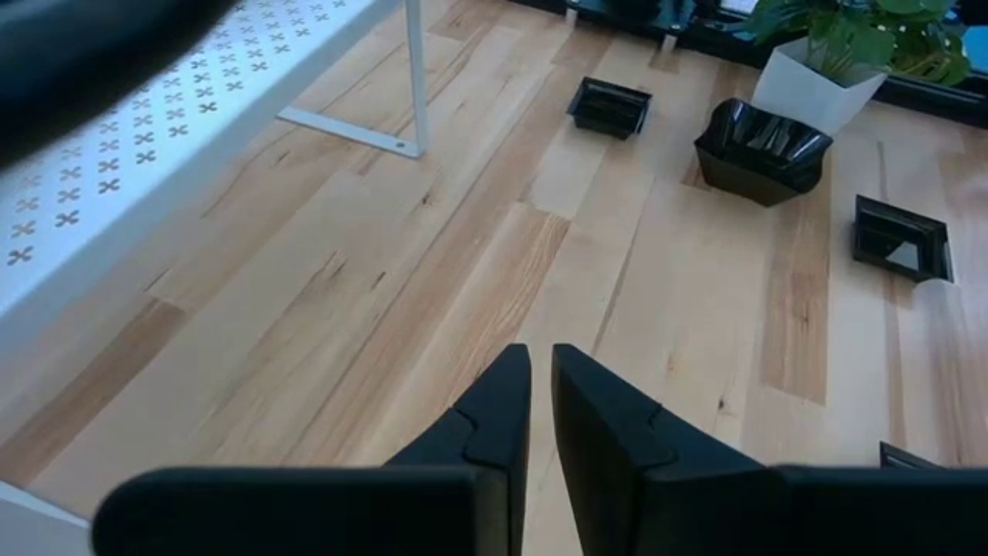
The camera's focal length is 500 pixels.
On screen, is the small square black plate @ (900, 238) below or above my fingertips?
above
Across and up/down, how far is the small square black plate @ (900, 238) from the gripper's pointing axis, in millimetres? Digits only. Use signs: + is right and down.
[282, 37]
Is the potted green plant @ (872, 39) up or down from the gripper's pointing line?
up
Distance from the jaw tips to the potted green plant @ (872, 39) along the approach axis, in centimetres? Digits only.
29
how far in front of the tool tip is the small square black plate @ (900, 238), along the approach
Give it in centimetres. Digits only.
25
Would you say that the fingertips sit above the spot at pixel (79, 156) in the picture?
no
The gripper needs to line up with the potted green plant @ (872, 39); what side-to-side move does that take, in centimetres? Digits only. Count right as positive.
25
